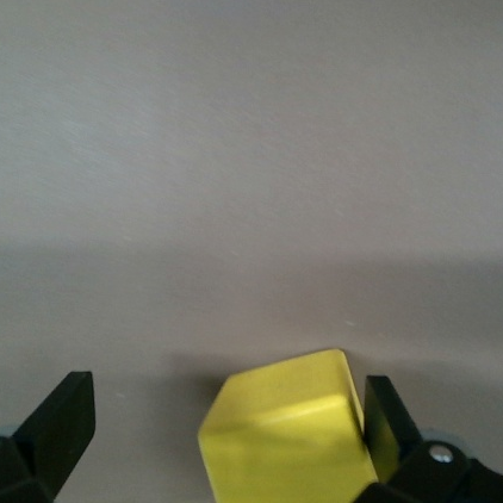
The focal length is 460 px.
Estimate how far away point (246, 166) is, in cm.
18.5
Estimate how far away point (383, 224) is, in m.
0.179
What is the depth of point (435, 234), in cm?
17.6
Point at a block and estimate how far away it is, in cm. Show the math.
Location: (280, 430)
Edge pixels: (203, 459), (361, 419)
Span in pixels = √((361 - 203)² + (459 - 419)²) = 163 px
Physical span ≈ 5.2 cm
Depth = focal length × physical span / span in pixels = 460 × 5.2 / 163 = 14.7 cm
